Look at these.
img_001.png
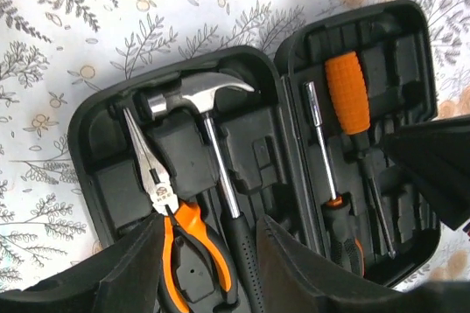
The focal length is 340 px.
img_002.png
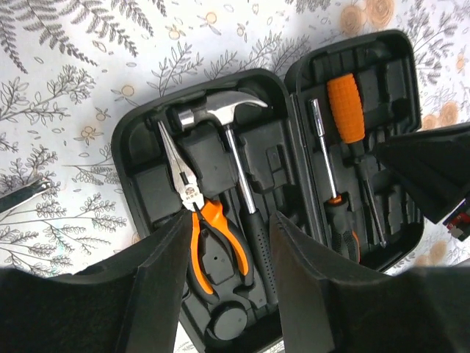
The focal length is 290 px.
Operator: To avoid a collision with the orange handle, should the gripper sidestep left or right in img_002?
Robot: left
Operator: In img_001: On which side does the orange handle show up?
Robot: right
